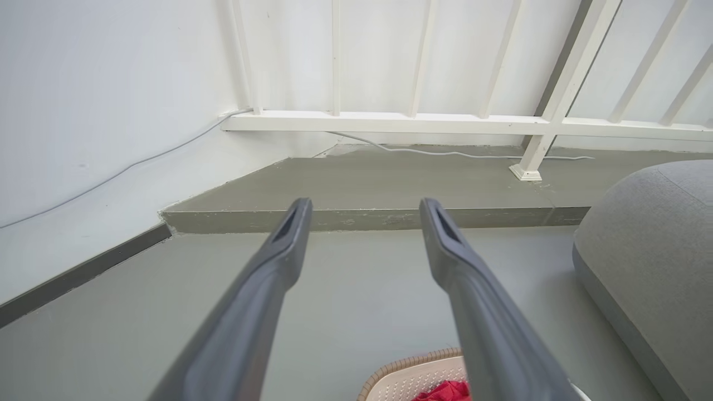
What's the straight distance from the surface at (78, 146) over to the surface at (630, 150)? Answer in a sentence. The surface at (78, 146) and the surface at (630, 150) are 169.2 centimeters apart.
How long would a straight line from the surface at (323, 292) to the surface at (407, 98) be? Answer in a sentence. Measured in 3D, the distance from the surface at (323, 292) to the surface at (407, 98) is 66.6 centimeters.
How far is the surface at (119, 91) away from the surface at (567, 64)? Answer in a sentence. The estimated distance from the surface at (567, 64) to the surface at (119, 91) is 97.8 centimeters.
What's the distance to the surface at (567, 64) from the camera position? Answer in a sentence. Relative to the camera, the surface at (567, 64) sits at a depth of 64.7 centimeters.
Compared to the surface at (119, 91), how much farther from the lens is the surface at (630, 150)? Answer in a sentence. The range offset of the surface at (630, 150) beyond the surface at (119, 91) is 54.8 centimeters.
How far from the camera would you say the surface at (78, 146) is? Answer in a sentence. The camera is separated from the surface at (78, 146) by 46.6 centimeters.
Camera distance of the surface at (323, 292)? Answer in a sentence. The surface at (323, 292) lies at roughly 57.9 centimeters from the camera.
